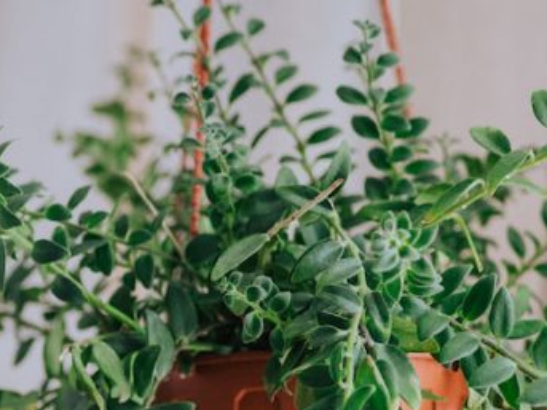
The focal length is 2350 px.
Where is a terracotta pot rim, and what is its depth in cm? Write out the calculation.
Location: (270, 353)
Endpoints: (176, 372), (437, 359)
Size in the image = sqrt((437 - 176)**2 + (372 - 359)**2) = 261 px
Actual size ~ 11.6 cm
Depth = focal length * actual size / size in the image = 2350 * 11.6 / 261 = 104.4 cm
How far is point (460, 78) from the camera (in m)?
1.29
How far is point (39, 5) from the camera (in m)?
1.63
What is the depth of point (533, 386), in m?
0.99
